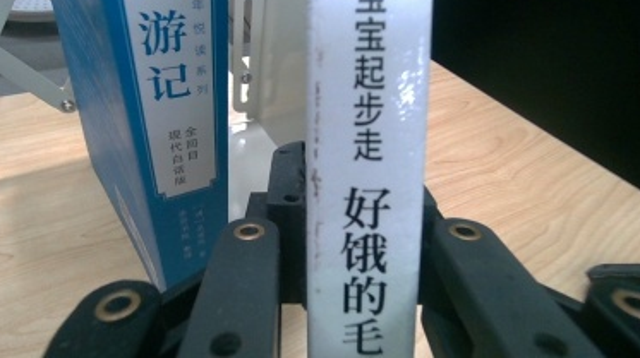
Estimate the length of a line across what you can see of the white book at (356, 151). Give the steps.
Physical size: about 2.0 cm
Edges: (308, 150), (423, 154)
Size in the image = sqrt((423 - 308)^2 + (154 - 150)^2) = 115 px
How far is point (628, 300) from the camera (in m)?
0.060
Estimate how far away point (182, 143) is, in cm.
11.0
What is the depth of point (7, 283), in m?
0.212
